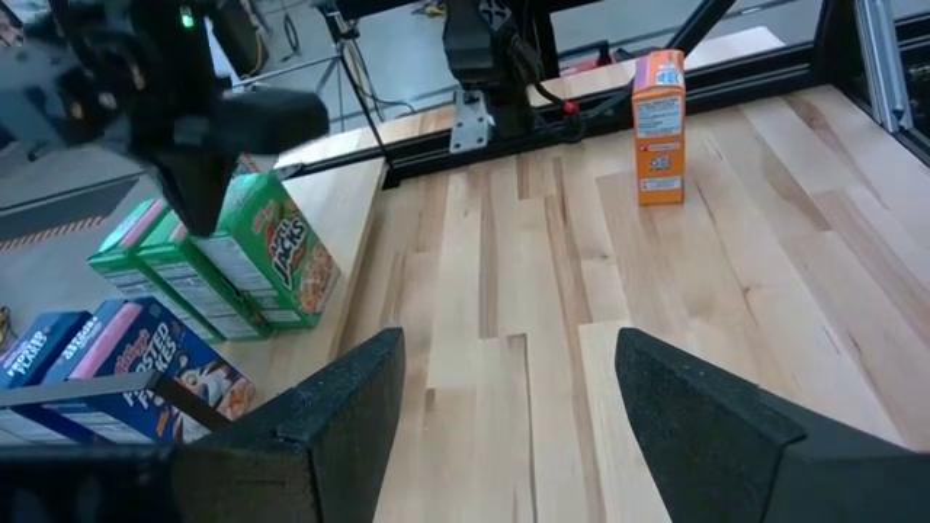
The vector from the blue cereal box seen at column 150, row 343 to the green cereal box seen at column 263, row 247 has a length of 0.102 metres.
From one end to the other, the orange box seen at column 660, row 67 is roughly 0.139 metres.
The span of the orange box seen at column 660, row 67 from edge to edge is 0.041 metres.
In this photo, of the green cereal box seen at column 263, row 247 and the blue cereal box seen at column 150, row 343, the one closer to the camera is the blue cereal box.
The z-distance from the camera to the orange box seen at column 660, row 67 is 0.412 metres.
